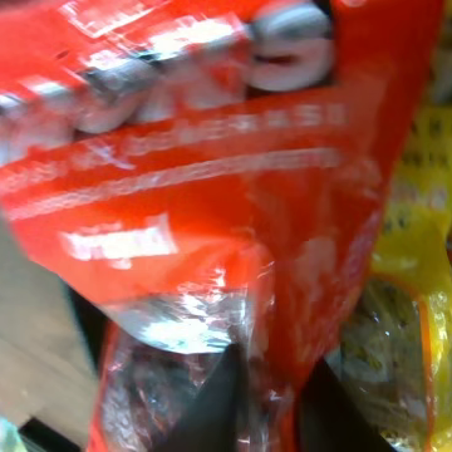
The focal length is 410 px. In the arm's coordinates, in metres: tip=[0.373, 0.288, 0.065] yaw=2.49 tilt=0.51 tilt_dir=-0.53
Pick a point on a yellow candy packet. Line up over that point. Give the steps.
Yellow candy packet: pixel (401, 338)
Going straight down, the gripper lands at: (361, 236)
Gap right in the picture ≈ 0.025 m
Gap up in the picture ≈ 0.000 m
Picture right, in the arm's axes = (cos(yaw), sin(yaw)) = (cos(2.49), sin(2.49)) = (-0.795, 0.606)
Picture up, in the arm's axes = (-sin(yaw), cos(yaw)) = (-0.606, -0.795)
Move = gap right × picture right + gap up × picture up = 0.025 × (-0.795, 0.606) + 0.000 × (-0.606, -0.795) = (-0.020, 0.015) m
New position = tip + move = (0.373, 0.288) + (-0.020, 0.015) = (0.353, 0.303) m
Length of the move = √((-0.020)² + 0.015²) = 0.025 m
Lined up before moving (within 0.02 m)? 0.025 ≥ 0.02, so no
